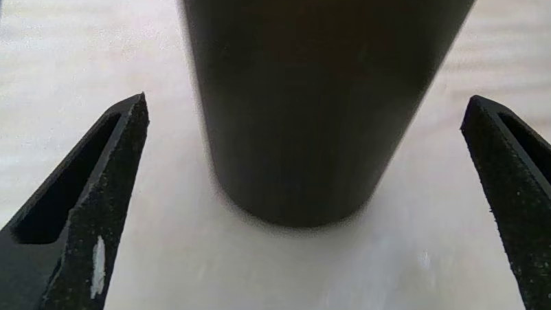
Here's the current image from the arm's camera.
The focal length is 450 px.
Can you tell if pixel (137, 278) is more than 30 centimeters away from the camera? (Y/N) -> N
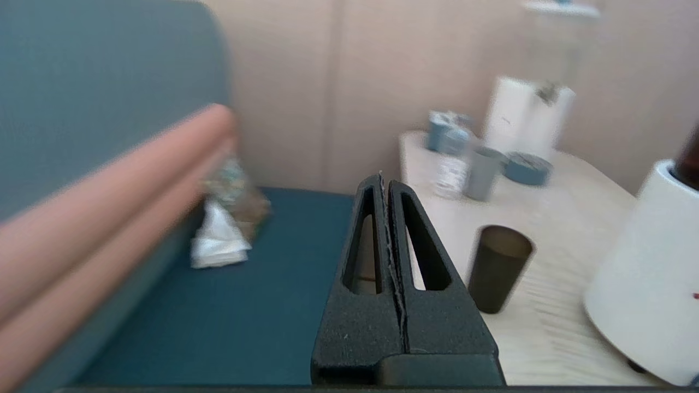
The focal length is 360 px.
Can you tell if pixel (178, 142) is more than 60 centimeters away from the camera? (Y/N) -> Y
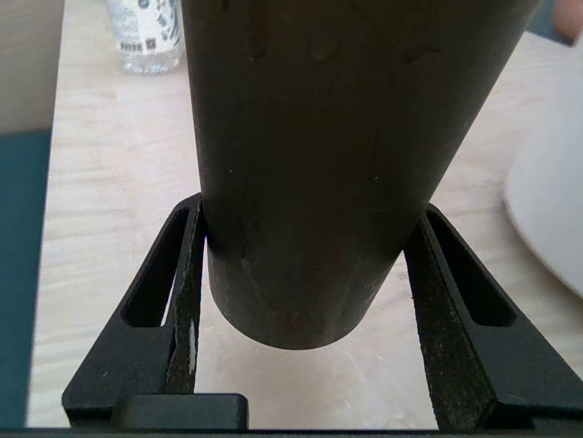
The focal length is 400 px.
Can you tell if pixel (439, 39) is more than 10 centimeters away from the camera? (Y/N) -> N
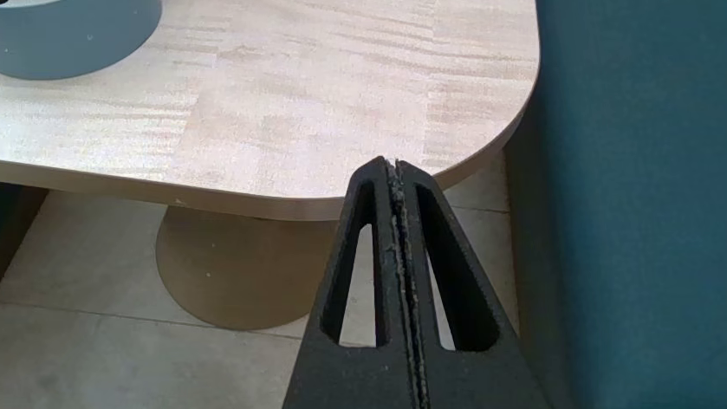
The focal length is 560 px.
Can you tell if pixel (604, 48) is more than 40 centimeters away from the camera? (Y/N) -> Y
